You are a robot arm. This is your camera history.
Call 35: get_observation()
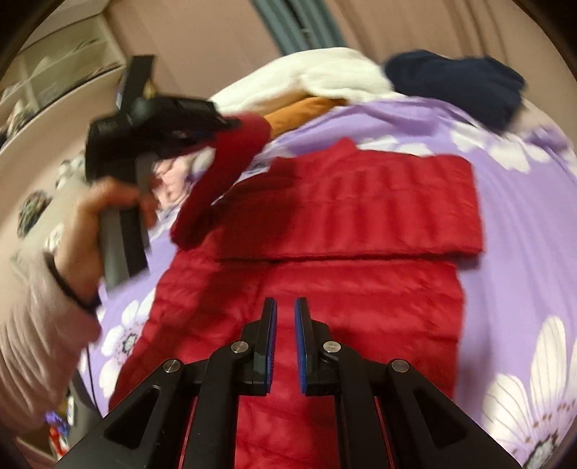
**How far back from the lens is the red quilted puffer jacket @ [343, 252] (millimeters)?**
205

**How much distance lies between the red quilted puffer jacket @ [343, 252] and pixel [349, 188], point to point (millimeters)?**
108

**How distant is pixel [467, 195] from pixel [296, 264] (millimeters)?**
195

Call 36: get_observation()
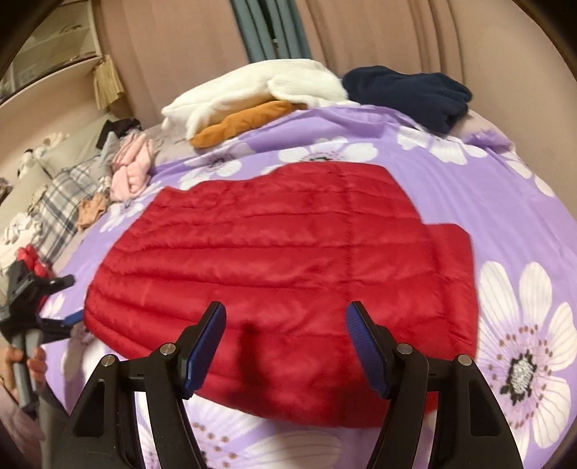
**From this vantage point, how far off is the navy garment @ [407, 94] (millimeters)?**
371

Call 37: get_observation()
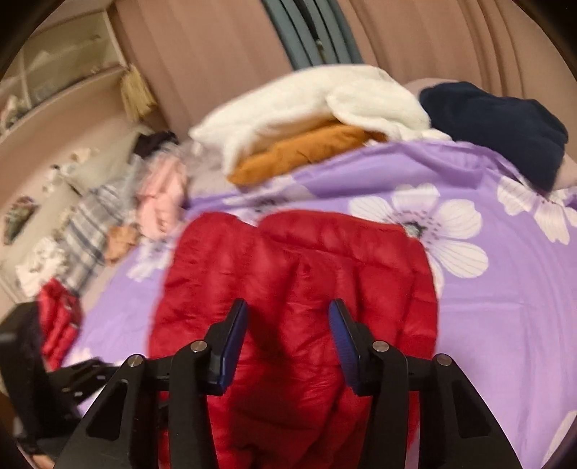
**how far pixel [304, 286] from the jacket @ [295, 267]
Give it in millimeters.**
15

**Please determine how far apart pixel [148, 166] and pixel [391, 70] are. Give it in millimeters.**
1287

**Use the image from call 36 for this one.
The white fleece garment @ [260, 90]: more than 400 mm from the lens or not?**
yep

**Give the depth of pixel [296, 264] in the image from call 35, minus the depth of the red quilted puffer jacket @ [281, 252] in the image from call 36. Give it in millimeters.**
50

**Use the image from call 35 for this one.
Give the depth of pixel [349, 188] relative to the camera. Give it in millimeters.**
271

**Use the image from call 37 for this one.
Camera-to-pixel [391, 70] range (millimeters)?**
819

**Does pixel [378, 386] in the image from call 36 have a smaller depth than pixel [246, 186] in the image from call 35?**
yep

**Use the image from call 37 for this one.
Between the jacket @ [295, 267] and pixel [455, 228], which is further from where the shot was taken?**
pixel [455, 228]

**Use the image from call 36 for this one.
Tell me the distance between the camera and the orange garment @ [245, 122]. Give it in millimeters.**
523

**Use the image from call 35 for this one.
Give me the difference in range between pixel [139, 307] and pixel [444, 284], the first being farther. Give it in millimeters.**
216

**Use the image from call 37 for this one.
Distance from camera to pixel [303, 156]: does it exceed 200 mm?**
yep

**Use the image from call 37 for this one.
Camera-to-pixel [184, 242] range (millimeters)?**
193

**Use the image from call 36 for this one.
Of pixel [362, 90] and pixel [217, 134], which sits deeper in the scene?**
pixel [217, 134]

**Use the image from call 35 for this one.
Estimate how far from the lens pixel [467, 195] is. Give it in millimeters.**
162

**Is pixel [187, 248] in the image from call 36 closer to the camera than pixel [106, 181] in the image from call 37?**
yep

